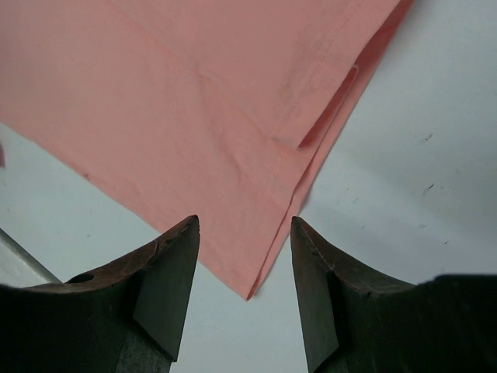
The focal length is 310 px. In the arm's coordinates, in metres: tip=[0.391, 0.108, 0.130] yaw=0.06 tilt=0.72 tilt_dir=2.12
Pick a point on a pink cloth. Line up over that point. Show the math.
Pink cloth: pixel (203, 108)
Where the gripper would land: (302, 175)
Gap right in the picture ≈ -0.093 m
Gap up in the picture ≈ 0.053 m
Picture right, in the arm's axes = (cos(yaw), sin(yaw)) = (cos(0.06), sin(0.06)) = (0.998, 0.060)
Picture up, in the arm's axes = (-sin(yaw), cos(yaw)) = (-0.060, 0.998)
Move = gap right × picture right + gap up × picture up = -0.093 × (0.998, 0.060) + 0.053 × (-0.060, 0.998) = (-0.096, 0.047) m
New position = tip + move = (0.391, 0.108) + (-0.096, 0.047) = (0.295, 0.155) m
Length of the move = √((-0.096)² + 0.047²) = 0.107 m
Already lined up (within 0.02 m)? 0.107 ≥ 0.02, so no
